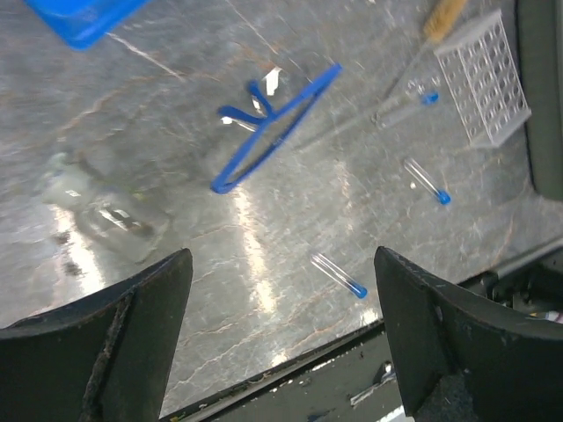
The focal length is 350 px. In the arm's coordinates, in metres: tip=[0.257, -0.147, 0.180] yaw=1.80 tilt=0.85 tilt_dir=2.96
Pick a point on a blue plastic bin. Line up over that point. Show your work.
Blue plastic bin: pixel (81, 21)
Going straight down, the gripper lands at: (203, 212)
Error right in the picture ≈ -0.082 m
Error up in the picture ≈ 0.132 m
Picture right, in the arm's axes = (cos(yaw), sin(yaw)) = (cos(1.80), sin(1.80)) = (-0.227, 0.974)
Picture up, in the arm's axes = (-sin(yaw), cos(yaw)) = (-0.974, -0.227)
Move = error right * picture right + error up * picture up = -0.082 * (-0.227, 0.974) + 0.132 * (-0.974, -0.227) = (-0.110, -0.110) m
New position = tip + move = (0.257, -0.147) + (-0.110, -0.110) = (0.147, -0.257) m
Distance to move = sqrt((-0.110)^2 + (-0.110)^2) = 0.156 m
Lined up before moving (within 0.02 m)? 0.156 >= 0.02, so no
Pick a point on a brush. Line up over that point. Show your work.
Brush: pixel (449, 13)
Going straight down, the gripper lands at: (203, 212)
Error right in the picture ≈ 0.262 m
Error up in the picture ≈ 0.205 m
Picture right, in the arm's axes = (cos(yaw), sin(yaw)) = (cos(1.80), sin(1.80)) = (-0.227, 0.974)
Picture up, in the arm's axes = (-sin(yaw), cos(yaw)) = (-0.974, -0.227)
Move = error right * picture right + error up * picture up = 0.262 * (-0.227, 0.974) + 0.205 * (-0.974, -0.227) = (-0.259, 0.209) m
New position = tip + move = (0.257, -0.147) + (-0.259, 0.209) = (-0.002, 0.062) m
Distance to move = sqrt((-0.259)^2 + 0.209^2) = 0.333 m
Lined up before moving (within 0.02 m)? 0.333 >= 0.02, so no
